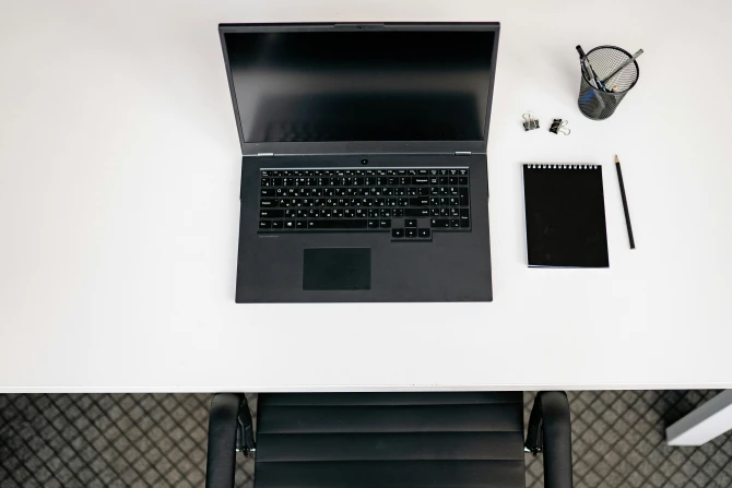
Prompt: Please tell me the depth of the wire mesh cup at <613, 83> as seen from the camera. Give it in m. Number only.
Response: 1.56

Prompt: Estimate depth: the laptop screen bezel at <359, 144>. Give it in m. Number only.
Response: 1.51

Prompt: Give me the depth of the laptop at <363, 161>. Give it in m. Number only.
Response: 1.51

Prompt: How distant is the wire mesh cup at <613, 83> from the laptop at <363, 161> in m? Number only.
Response: 0.43

Prompt: Please identify which of the black notebook cover at <565, 216> and the point at <192, 457> is nearest the camera.
Response: black notebook cover at <565, 216>

